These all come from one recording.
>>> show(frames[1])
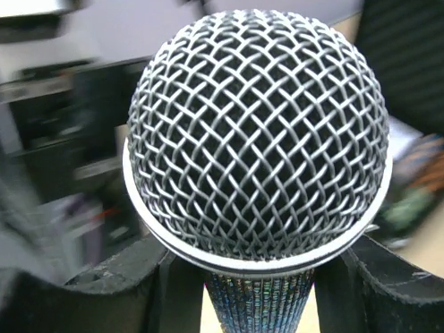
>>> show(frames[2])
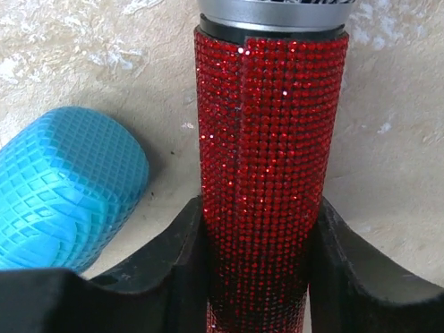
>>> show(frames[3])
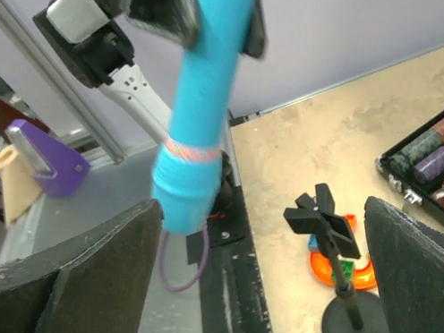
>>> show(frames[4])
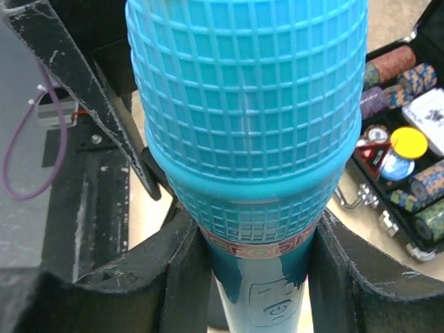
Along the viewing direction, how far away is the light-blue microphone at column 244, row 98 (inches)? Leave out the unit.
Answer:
2.2
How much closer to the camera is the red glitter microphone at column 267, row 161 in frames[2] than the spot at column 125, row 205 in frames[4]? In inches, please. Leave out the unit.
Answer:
18.2
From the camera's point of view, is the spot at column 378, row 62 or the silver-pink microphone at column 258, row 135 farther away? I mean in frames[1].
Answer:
spot at column 378, row 62
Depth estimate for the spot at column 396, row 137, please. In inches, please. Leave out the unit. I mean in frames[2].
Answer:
5.3
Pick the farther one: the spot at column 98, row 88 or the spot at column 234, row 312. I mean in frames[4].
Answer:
spot at column 98, row 88
